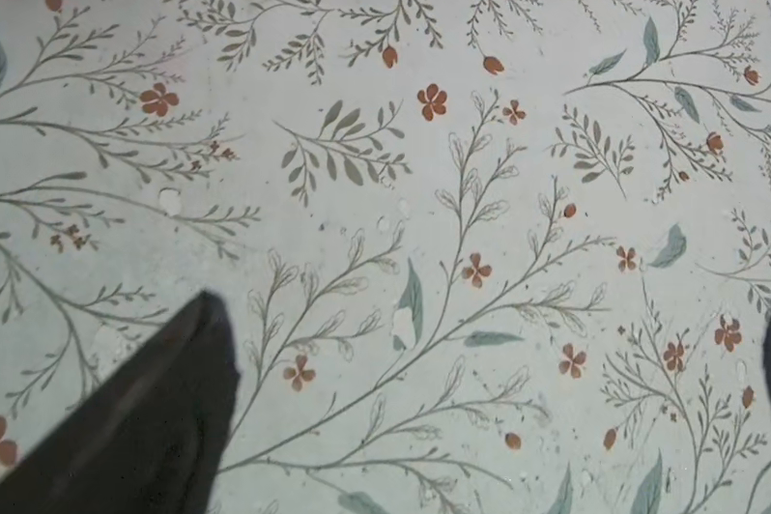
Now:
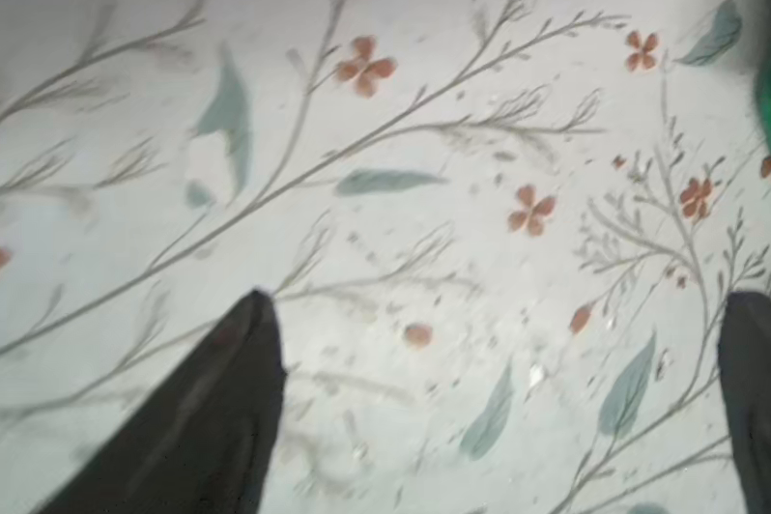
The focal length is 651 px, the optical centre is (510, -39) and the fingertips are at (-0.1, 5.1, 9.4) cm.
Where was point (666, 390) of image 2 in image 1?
[674, 501]
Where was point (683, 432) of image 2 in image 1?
out of view
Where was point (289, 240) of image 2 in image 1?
[442, 372]
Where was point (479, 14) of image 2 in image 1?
[533, 239]
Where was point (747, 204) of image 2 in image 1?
[710, 362]
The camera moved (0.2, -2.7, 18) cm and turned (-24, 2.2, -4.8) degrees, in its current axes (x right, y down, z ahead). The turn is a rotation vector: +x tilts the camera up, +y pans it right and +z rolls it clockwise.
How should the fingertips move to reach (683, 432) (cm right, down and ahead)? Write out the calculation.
Same point in image 1: out of view, so can't triangulate
Depth by eye ≈ 20.7 cm
Right of the camera ≈ 5.6 cm
Down from the camera ≈ 14.1 cm
Offset = (right, down, depth) - fingertips = (5.6, 14.1, 20.7) - (-0.1, 5.1, 9.4) = (5.7, 9.0, 11.3) cm
Between the fingers? no
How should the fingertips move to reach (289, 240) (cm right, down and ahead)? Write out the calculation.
Same point in image 1: (442, 372)
Lens distortion: small, but non-square pixels can throw off triangulation
Depth by eye ≈ 15.9 cm
Right of the camera ≈ -5.4 cm
Down from the camera ≈ 6.4 cm
Offset = (right, down, depth) - fingertips = (-5.4, 6.4, 15.9) - (-0.1, 5.1, 9.4) = (-5.3, 1.3, 6.5) cm
Between the fingers? no
